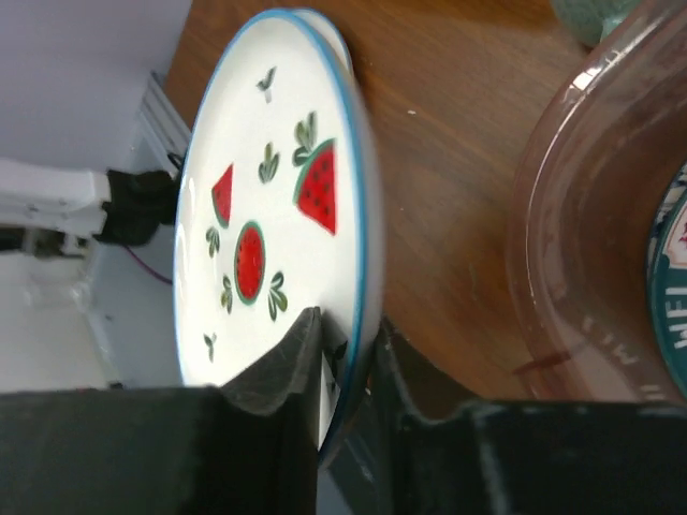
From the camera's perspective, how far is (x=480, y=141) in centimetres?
34.1

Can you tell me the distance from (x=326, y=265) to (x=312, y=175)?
35mm

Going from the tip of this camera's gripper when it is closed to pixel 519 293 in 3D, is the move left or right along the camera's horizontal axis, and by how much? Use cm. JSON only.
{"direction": "right", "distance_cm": 6.9}

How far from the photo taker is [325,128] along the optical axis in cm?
14.6

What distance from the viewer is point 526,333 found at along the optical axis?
170 millimetres

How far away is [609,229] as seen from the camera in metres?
0.284

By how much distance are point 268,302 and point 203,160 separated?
11.4 centimetres

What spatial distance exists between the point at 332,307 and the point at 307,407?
0.072 meters

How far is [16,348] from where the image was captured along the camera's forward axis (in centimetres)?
85.9

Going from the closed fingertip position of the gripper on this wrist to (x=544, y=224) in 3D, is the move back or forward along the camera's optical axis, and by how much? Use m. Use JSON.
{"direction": "forward", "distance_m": 0.020}

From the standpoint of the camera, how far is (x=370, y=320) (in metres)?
0.113

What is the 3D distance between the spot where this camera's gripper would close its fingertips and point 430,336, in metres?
0.245

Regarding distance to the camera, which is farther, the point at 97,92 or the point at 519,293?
the point at 97,92

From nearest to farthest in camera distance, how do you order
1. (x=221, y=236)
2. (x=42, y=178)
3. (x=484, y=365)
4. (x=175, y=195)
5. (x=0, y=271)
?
(x=221, y=236) → (x=484, y=365) → (x=42, y=178) → (x=175, y=195) → (x=0, y=271)

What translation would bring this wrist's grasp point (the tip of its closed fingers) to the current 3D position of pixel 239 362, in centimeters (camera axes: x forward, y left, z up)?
(5.6, 5.3, -3.0)

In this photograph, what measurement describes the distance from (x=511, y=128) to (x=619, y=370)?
0.189 metres

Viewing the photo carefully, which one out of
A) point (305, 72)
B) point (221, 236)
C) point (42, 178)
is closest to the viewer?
point (305, 72)

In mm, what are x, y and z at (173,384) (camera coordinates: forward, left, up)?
(696, 296, -200)

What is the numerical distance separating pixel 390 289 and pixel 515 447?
37.7 cm

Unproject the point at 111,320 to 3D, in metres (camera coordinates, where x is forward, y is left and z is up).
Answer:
(0.864, 0.497, -0.116)

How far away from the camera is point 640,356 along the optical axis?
0.232 metres

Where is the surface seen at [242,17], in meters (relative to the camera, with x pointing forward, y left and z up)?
(0.545, 0.143, 0.321)

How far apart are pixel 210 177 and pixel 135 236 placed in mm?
315

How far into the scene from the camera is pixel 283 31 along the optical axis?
0.163 m

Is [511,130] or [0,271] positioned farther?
[0,271]

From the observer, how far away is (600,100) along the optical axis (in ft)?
0.501

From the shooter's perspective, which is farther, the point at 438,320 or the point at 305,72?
the point at 438,320
